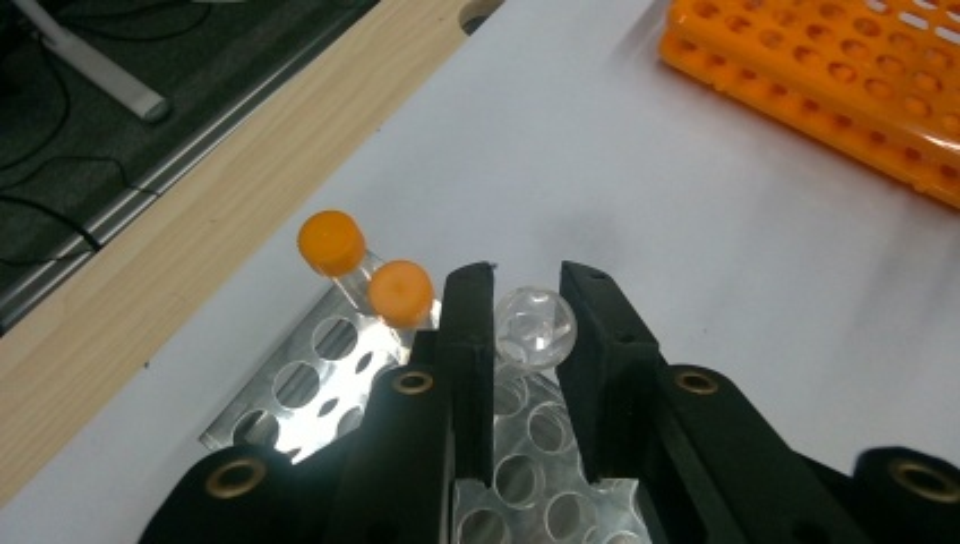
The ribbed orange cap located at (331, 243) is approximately 2.3 cm in width.
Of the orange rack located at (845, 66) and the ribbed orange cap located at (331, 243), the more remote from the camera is the orange rack.
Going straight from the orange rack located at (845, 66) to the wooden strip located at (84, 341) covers 49.5 cm.
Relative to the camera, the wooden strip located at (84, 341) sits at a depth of 30.0 cm.
